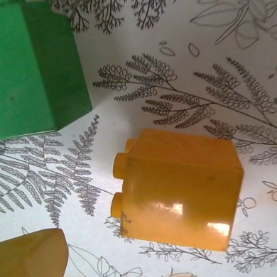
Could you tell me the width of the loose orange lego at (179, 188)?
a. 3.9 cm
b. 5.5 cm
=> a. 3.9 cm
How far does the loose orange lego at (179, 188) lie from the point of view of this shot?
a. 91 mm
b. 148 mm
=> a. 91 mm
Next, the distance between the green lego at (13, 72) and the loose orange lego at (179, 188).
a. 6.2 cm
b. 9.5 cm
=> a. 6.2 cm
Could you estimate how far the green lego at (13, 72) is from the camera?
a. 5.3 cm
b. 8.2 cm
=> b. 8.2 cm
